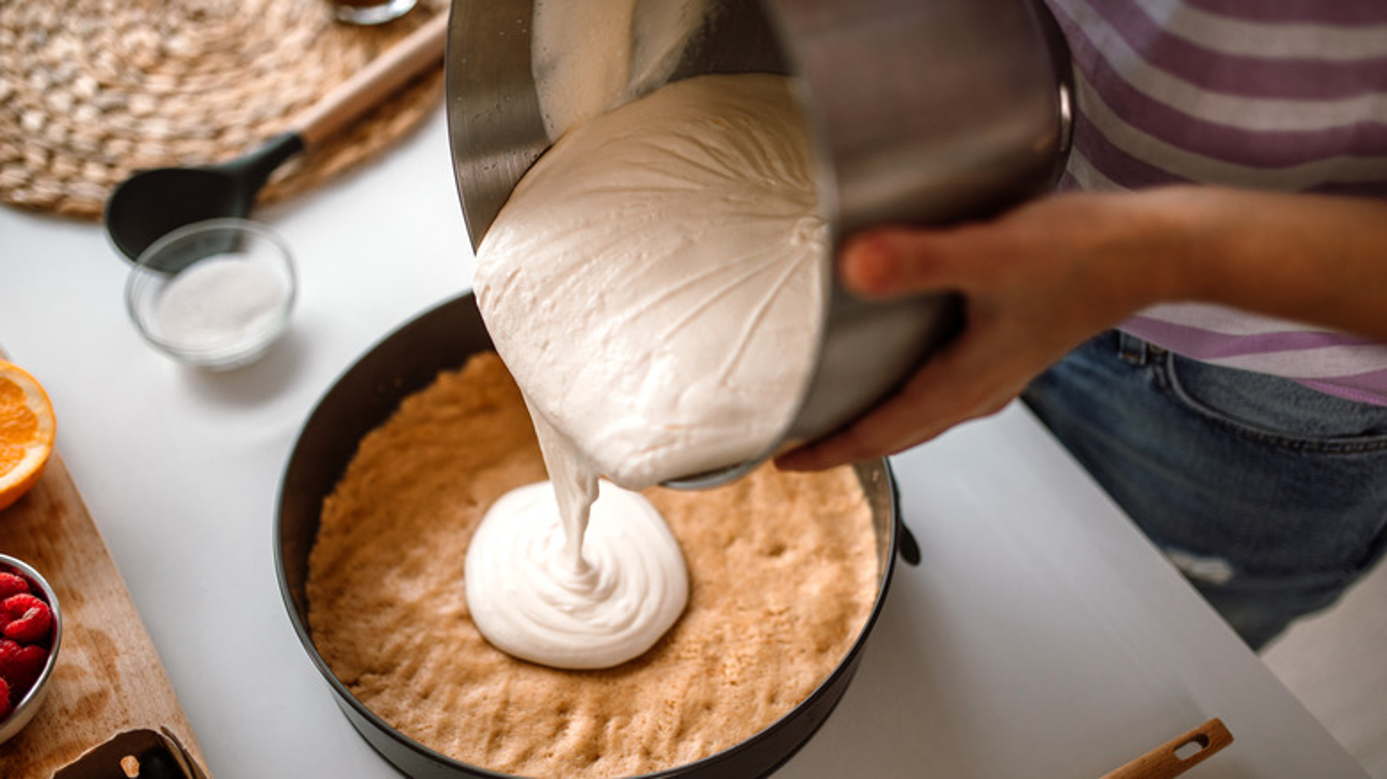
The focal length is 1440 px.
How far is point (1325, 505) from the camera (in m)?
0.563
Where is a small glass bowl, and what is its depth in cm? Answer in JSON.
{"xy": [214, 292], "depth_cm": 63.7}
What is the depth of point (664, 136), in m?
0.461
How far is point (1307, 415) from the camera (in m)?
0.539
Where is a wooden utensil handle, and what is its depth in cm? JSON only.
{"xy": [374, 82], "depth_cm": 69.2}
